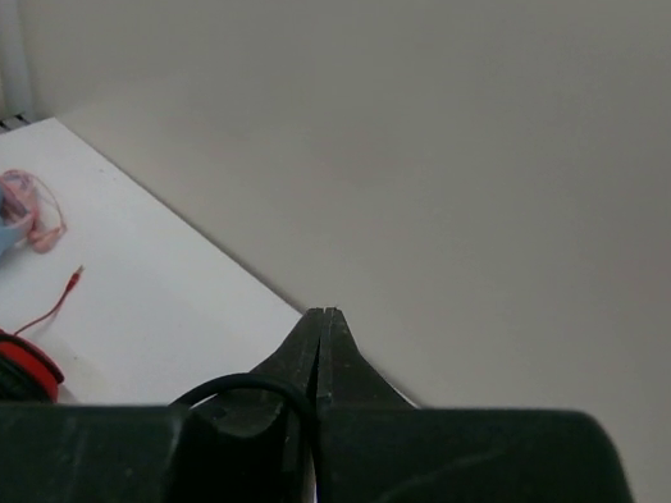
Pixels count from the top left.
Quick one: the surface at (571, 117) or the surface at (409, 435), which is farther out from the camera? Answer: The surface at (571, 117)
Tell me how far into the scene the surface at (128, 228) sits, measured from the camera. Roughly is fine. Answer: 0.69 metres
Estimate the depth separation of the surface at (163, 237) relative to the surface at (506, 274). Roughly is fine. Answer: 0.22 metres
